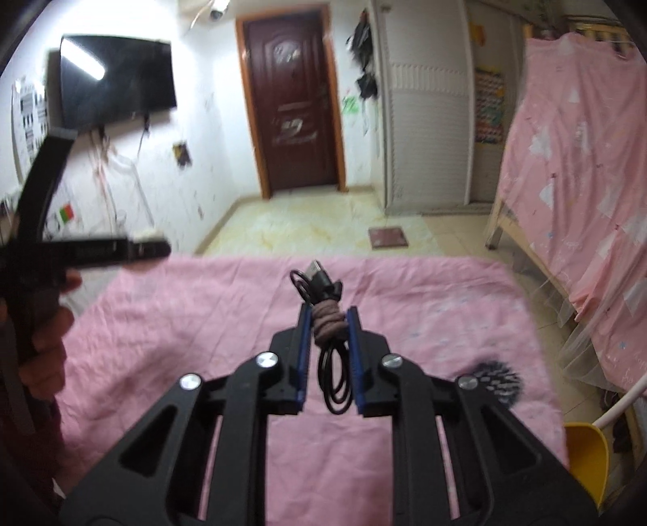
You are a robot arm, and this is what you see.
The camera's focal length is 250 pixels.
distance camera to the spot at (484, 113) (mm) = 1504
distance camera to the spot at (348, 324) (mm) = 106
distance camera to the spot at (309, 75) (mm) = 1983
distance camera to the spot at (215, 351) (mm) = 201
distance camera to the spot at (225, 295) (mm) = 262
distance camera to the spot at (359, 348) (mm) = 87
